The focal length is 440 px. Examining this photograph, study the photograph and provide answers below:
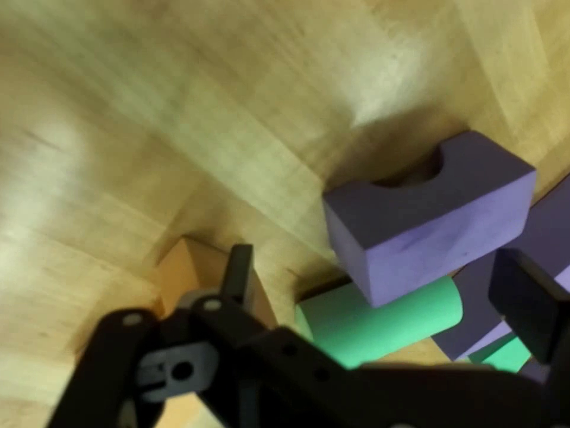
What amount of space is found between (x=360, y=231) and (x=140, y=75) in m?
0.092

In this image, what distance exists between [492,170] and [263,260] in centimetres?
10.2

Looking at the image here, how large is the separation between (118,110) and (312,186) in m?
0.080

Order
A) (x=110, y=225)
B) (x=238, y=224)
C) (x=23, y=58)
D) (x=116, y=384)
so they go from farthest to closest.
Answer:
(x=238, y=224)
(x=110, y=225)
(x=23, y=58)
(x=116, y=384)

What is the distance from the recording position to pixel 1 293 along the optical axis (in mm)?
157

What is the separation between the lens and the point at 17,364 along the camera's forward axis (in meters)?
0.179

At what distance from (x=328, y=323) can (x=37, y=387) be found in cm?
12.9

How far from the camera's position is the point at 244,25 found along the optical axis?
0.132 metres

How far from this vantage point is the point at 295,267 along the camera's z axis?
0.206m

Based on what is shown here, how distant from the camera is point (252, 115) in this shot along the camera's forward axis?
0.495 feet

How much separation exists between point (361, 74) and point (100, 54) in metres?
0.086

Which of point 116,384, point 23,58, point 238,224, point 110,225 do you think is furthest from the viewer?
point 238,224

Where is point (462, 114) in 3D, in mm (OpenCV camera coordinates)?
(77, -43, 186)

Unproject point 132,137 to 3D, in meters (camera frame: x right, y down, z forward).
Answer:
(-0.049, -0.025, 0.141)

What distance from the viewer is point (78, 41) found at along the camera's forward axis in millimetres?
120

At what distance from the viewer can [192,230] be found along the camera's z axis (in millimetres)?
171

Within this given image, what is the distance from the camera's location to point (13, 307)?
162mm

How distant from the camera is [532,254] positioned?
0.235 metres

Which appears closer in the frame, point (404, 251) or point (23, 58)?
point (23, 58)

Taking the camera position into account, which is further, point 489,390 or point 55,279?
point 55,279

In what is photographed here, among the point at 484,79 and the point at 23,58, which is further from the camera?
the point at 484,79

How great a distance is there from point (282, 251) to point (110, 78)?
0.101m

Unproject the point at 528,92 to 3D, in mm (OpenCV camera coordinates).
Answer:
(108, -54, 192)
